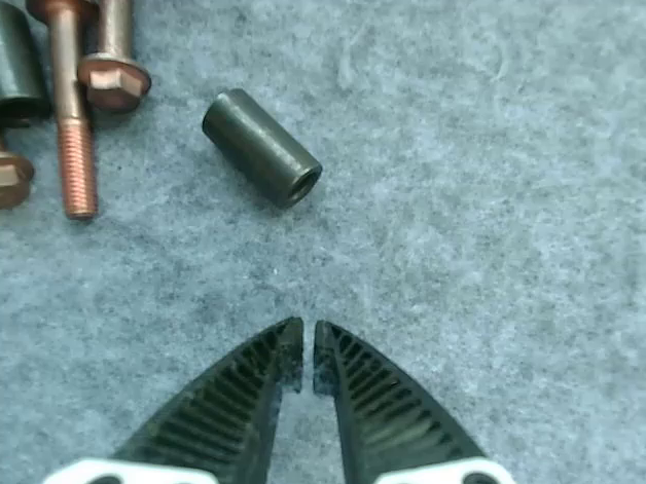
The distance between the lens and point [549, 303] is 136 mm.
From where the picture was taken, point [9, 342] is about 142 mm away.
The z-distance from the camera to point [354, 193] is 142 mm.
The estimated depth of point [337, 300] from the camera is 138 mm.
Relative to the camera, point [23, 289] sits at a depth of 144 mm.
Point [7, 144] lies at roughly 150 mm from the camera.
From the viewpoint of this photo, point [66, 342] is 141 mm away.
